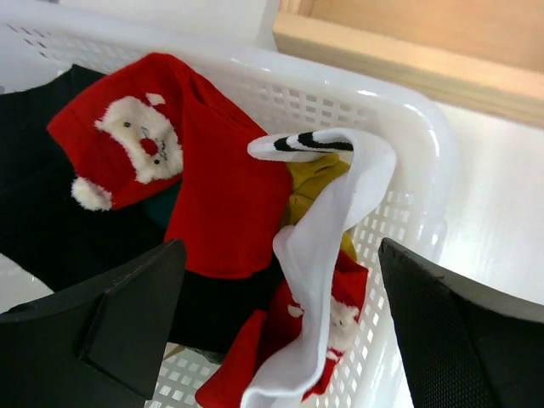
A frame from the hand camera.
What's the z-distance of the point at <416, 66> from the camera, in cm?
22.2
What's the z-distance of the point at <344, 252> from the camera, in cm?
21.4
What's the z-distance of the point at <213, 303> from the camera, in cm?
23.5
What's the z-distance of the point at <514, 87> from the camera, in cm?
21.4
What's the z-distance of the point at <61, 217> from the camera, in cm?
22.0
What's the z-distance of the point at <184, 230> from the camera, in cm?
20.2
